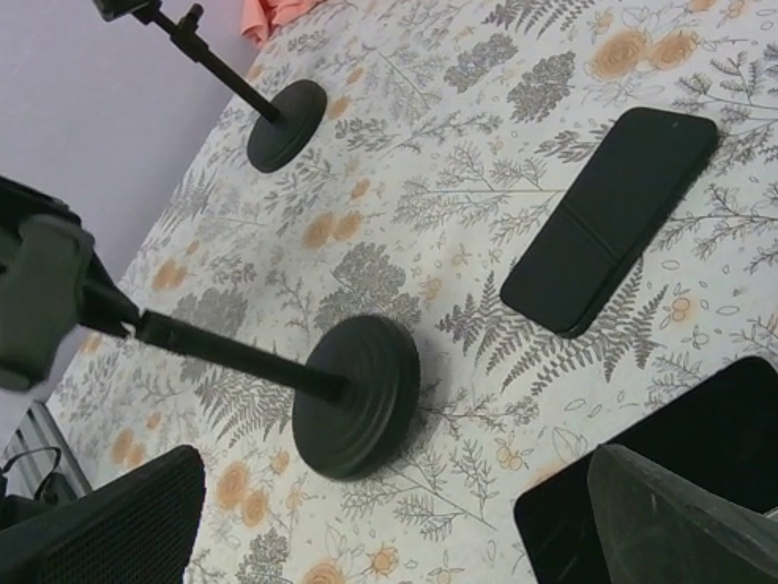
Question: Please tell me the depth of the black phone at (644, 166) as seen from the camera. I need it in m.
Answer: 0.396 metres.

Question: How long does the black phone at (644, 166) measure from end to end in m?
Answer: 0.145 metres.

